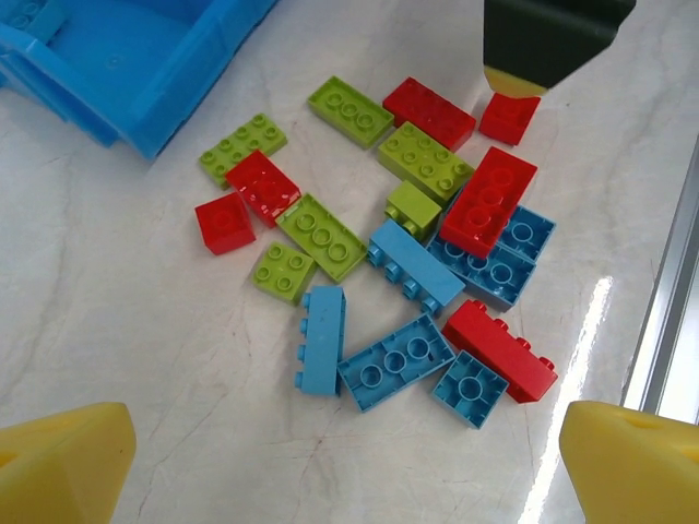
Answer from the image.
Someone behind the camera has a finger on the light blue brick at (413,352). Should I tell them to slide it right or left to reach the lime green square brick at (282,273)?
left

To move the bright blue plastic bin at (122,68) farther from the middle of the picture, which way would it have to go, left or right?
left

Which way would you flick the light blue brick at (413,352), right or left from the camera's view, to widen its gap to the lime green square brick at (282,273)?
right

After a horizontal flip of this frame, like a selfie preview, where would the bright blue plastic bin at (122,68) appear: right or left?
right

